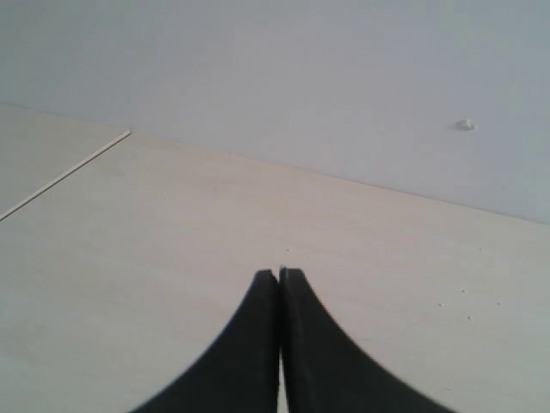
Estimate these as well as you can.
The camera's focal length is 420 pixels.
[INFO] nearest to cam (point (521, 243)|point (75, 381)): point (75, 381)
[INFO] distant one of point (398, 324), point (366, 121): point (366, 121)
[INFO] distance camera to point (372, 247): 20.9 in
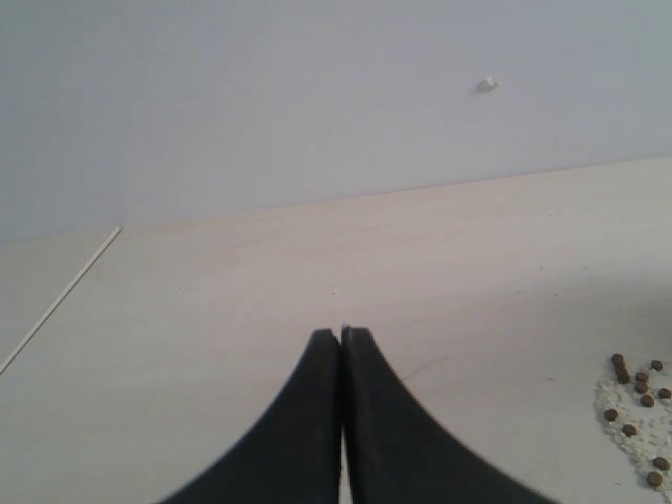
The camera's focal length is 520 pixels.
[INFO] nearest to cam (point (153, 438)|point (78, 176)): point (153, 438)
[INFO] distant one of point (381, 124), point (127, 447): point (381, 124)
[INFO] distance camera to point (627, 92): 25.0 in
